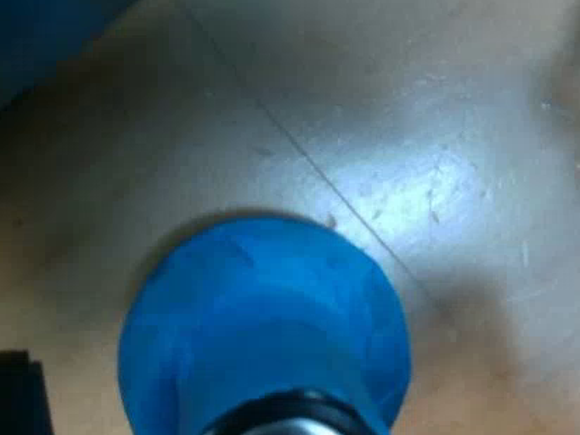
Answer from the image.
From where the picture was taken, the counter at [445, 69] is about 6.2 inches away.
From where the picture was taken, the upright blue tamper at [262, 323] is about 4.7 inches away.
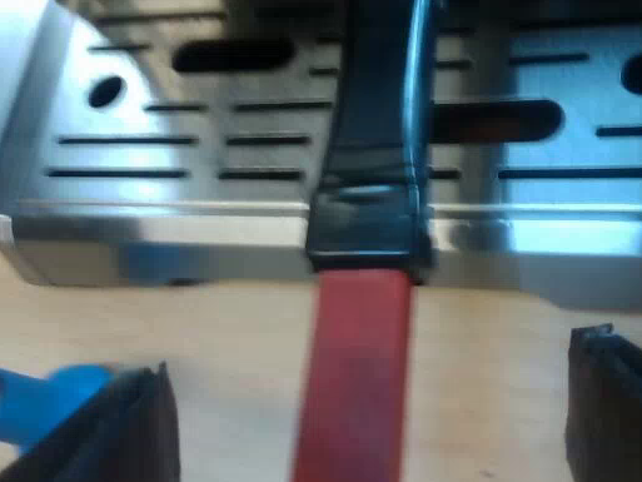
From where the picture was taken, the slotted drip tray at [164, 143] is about 12.6 inches away.
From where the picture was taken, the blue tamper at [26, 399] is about 11.4 inches away.
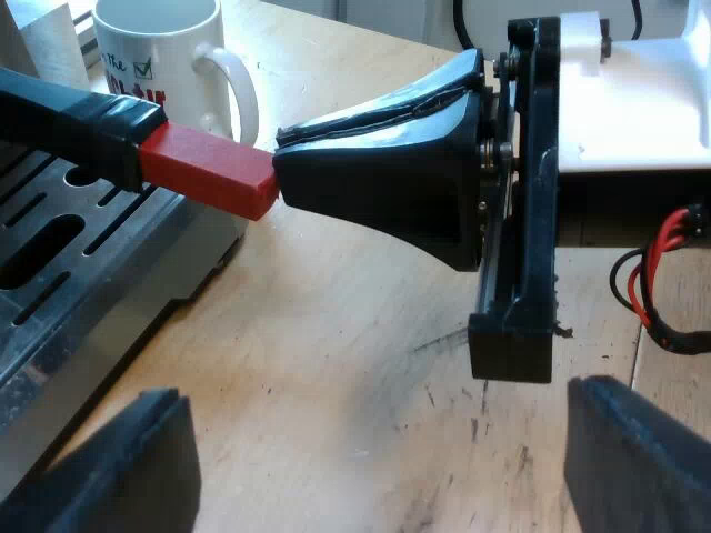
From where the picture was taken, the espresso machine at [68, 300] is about 12.3 inches away.
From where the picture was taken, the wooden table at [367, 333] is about 15.1 inches away.
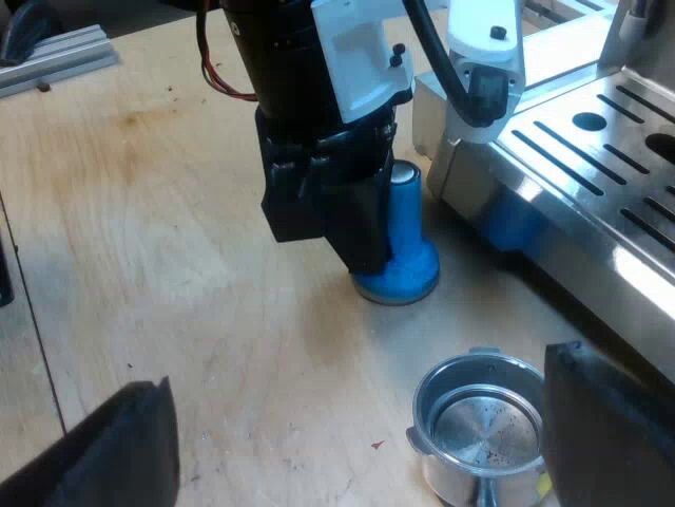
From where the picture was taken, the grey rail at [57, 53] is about 21.2 inches away.
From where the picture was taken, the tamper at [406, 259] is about 13.5 inches away.
